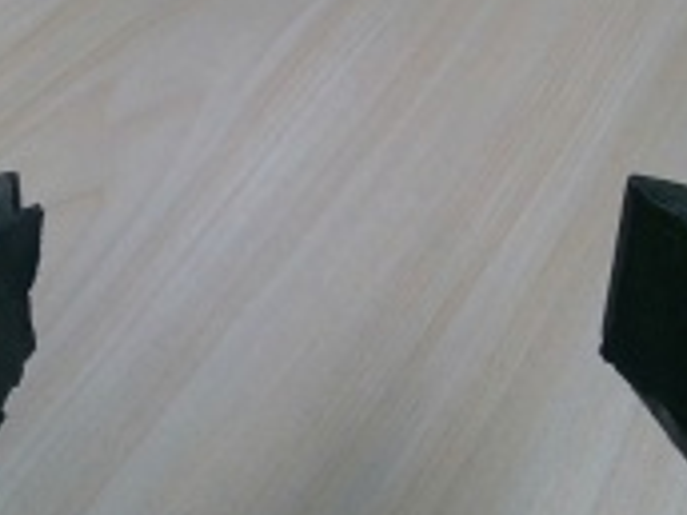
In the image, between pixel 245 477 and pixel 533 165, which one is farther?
pixel 533 165

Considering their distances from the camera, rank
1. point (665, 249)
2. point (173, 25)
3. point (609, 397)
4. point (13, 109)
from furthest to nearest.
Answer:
point (173, 25) > point (13, 109) > point (609, 397) > point (665, 249)

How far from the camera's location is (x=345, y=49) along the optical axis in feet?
0.807

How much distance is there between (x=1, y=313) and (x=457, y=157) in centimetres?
15.6

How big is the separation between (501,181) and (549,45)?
5.4 centimetres

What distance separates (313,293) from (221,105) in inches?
2.44

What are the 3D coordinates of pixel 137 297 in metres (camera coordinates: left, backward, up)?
(0.048, -0.198, -0.009)

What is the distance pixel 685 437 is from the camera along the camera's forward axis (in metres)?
0.098

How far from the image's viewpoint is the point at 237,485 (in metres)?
0.179

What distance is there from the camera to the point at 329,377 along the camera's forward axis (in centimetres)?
19.3

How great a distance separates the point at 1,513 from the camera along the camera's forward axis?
170mm

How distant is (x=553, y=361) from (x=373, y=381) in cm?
4.0

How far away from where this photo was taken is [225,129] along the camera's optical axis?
0.227 m

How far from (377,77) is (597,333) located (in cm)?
8.9

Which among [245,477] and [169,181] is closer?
[245,477]

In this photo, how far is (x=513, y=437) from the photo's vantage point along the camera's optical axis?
190 mm

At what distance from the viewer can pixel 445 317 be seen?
0.204 m

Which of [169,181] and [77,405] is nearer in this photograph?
[77,405]

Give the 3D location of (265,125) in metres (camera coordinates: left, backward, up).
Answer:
(0.021, -0.228, 0.035)

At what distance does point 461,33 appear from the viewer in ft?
0.831

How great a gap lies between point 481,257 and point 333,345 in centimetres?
4.3

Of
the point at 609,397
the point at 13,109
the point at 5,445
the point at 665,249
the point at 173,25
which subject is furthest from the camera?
the point at 173,25

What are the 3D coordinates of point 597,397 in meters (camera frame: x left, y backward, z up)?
(-0.054, -0.197, -0.030)
